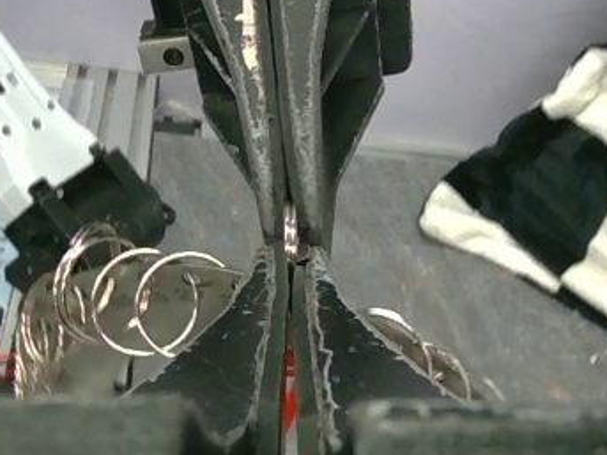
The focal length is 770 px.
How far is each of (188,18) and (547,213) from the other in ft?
1.797

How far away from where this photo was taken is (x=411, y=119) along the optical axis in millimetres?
847

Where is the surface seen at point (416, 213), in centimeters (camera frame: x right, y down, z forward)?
(10.7, -1.4, 72.4)

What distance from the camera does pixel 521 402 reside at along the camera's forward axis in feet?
1.971

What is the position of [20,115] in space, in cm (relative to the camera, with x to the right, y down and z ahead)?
(-16.6, -6.6, 44.3)

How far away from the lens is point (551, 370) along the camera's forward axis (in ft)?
2.058

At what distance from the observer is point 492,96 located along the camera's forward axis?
828 mm

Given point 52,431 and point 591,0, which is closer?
point 52,431

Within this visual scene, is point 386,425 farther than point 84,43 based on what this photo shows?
No

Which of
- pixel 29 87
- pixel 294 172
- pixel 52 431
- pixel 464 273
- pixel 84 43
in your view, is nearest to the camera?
pixel 52 431

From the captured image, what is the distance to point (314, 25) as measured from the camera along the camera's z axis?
0.159 metres

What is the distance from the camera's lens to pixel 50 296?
1.491 ft

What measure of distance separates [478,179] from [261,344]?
0.664 metres

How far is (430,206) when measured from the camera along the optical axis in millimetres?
709

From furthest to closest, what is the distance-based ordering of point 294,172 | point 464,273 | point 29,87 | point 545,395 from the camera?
point 464,273 → point 545,395 → point 29,87 → point 294,172

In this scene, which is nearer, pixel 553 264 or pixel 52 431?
pixel 52 431

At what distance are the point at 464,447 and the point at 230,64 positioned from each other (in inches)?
5.38

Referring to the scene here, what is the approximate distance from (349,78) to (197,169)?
50.9cm

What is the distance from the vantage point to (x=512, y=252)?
696 millimetres

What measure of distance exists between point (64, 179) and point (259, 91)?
31.9 centimetres

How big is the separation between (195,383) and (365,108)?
0.133 meters

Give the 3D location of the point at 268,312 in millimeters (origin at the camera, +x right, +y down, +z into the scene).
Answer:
(-5, 12, 107)

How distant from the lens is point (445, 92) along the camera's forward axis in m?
0.823
